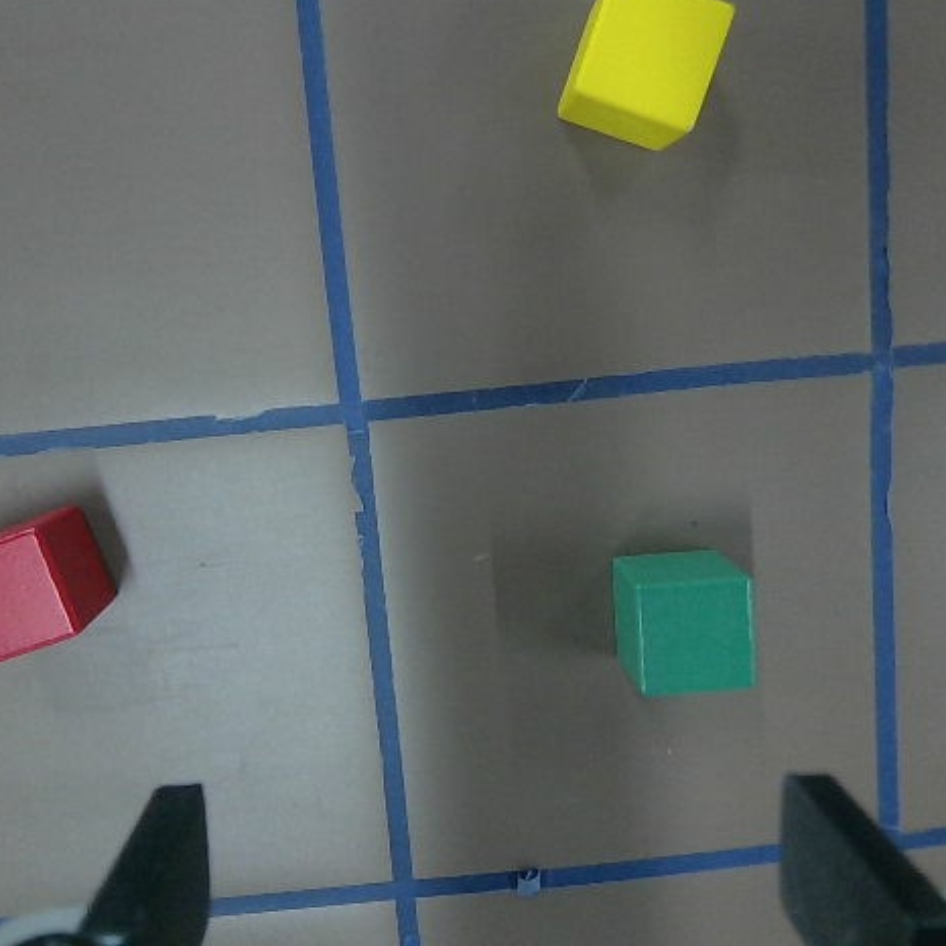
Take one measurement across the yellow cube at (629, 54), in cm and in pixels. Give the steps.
Real size ~ 5.2 cm
Edge pixels: (583, 38), (710, 82)
Size in pixels = sqrt((710 - 583)**2 + (82 - 38)**2) = 134 px
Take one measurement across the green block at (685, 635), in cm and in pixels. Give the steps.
Real size ~ 6.3 cm
Edge pixels: (680, 552), (690, 692)
Size in pixels = sqrt((690 - 680)**2 + (692 - 552)**2) = 140 px
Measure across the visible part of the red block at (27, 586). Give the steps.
Real size ~ 5.1 cm
Edge pixels: (4, 530), (51, 643)
Size in pixels = sqrt((51 - 4)**2 + (643 - 530)**2) = 122 px
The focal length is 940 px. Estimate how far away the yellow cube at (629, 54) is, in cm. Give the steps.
Depth = focal length * real size / size in pixels = 940 * 5.2 / 134 = 36.5 cm
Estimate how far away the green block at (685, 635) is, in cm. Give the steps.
Depth = focal length * real size / size in pixels = 940 * 6.3 / 140 = 42.3 cm
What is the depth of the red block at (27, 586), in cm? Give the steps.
Depth = focal length * real size / size in pixels = 940 * 5.1 / 122 = 39.3 cm
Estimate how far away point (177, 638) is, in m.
0.451
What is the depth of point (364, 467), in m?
0.438
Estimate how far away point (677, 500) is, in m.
0.440
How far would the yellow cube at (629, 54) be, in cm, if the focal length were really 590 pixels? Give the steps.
Depth = focal length * real size / size in pixels = 590 * 5.2 / 134 = 22.9 cm
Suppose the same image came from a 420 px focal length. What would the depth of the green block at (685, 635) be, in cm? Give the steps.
Depth = focal length * real size / size in pixels = 420 * 6.3 / 140 = 18.9 cm
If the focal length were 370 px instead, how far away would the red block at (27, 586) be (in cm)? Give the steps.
Depth = focal length * real size / size in pixels = 370 * 5.1 / 122 = 15.5 cm
